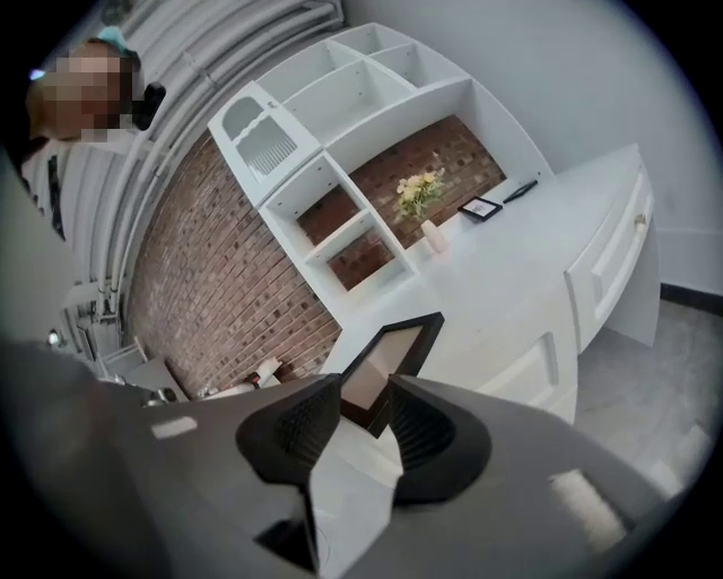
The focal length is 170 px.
the surface at 386,195 z-depth = 723 millimeters
camera-nearest of the surface at 219,316 and the surface at 495,179 = the surface at 495,179
the surface at 498,170 distance from lens = 633 millimeters
the surface at 328,348 camera range = 883 millimeters
greater camera distance (the surface at 436,362, the surface at 489,164) = the surface at 489,164
